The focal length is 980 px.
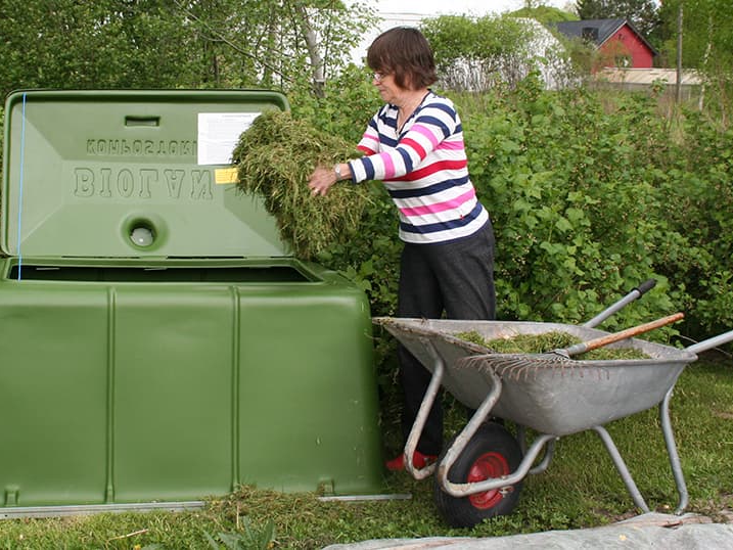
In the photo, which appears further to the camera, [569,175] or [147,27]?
[147,27]

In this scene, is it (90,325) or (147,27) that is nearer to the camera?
(90,325)

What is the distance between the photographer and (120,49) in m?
10.9

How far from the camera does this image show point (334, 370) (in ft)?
11.8

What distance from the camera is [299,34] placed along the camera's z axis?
10.7 meters

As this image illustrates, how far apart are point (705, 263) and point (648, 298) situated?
1.32 metres

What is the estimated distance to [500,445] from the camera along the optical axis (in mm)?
3494

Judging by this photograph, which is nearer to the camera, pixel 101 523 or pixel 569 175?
pixel 101 523

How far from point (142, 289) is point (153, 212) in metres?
1.08

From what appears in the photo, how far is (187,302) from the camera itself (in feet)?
11.4

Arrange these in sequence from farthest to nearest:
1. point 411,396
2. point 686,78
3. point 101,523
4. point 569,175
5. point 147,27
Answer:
point 686,78 > point 147,27 > point 569,175 > point 411,396 > point 101,523

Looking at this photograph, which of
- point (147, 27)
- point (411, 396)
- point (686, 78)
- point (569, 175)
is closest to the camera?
point (411, 396)

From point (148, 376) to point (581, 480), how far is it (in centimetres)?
186

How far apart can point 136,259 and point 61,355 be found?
980 mm

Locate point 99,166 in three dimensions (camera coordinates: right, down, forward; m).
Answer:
(-1.23, -0.50, 4.50)

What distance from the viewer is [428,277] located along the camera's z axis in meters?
3.87

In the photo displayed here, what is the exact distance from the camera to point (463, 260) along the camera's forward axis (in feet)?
12.2

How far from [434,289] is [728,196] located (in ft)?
9.95

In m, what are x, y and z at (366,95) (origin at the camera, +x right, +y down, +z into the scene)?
(0.00, -0.90, 4.91)

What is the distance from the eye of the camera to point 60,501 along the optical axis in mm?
3408

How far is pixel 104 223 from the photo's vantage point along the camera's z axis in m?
4.42

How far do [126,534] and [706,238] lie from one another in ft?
14.4

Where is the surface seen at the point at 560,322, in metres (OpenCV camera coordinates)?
(0.86, 0.21, 4.37)
